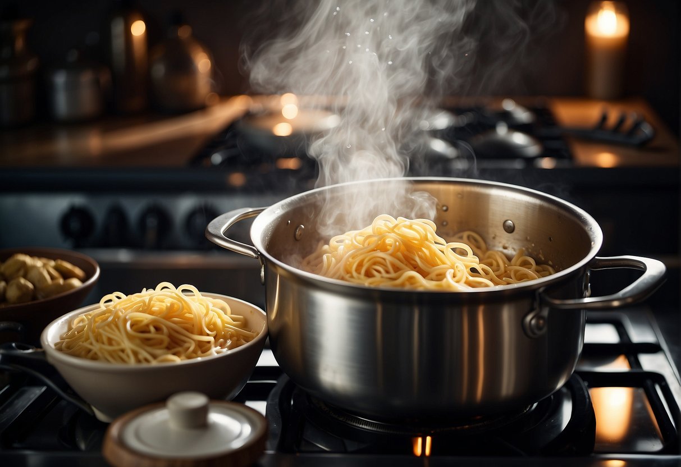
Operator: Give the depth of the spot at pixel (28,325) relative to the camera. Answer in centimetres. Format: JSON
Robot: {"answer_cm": 97.3}
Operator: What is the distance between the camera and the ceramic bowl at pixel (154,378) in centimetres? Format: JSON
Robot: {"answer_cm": 82.6}
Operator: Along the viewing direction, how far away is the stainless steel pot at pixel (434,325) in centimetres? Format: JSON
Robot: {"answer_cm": 79.0}
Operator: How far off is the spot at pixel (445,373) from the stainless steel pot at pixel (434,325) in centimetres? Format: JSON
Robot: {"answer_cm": 3.8}
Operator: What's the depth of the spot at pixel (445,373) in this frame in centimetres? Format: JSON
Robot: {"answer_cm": 80.3}
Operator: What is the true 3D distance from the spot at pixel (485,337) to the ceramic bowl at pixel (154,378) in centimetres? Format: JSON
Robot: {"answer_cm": 23.4}
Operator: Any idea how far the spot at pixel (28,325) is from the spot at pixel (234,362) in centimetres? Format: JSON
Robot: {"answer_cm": 21.8}
